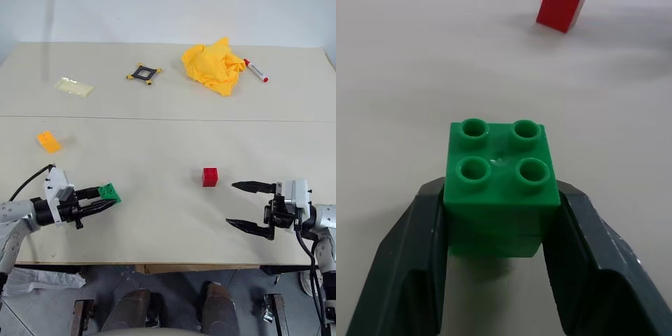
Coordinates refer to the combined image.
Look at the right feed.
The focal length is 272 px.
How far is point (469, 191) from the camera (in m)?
0.073
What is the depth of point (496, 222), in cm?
7.8
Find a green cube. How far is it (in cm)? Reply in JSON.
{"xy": [501, 183], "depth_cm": 7.5}
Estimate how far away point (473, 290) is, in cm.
8.7
